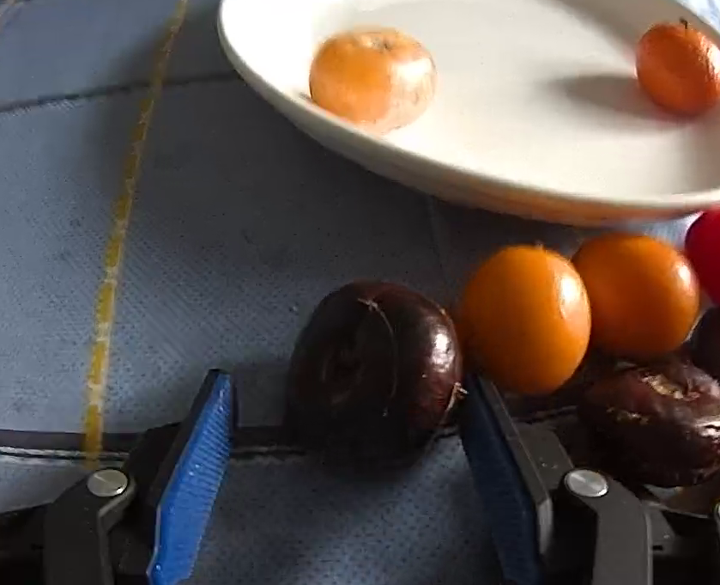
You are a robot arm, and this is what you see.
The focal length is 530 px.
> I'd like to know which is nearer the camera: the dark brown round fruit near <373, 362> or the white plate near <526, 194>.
The dark brown round fruit
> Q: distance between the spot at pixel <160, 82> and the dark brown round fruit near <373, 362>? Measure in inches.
About 7.2in
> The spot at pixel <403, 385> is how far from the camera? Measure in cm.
About 10.4cm
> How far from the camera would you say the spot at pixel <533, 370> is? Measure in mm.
About 114mm
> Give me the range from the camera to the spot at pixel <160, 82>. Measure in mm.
About 219mm
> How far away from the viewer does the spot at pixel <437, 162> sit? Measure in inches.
About 5.2in
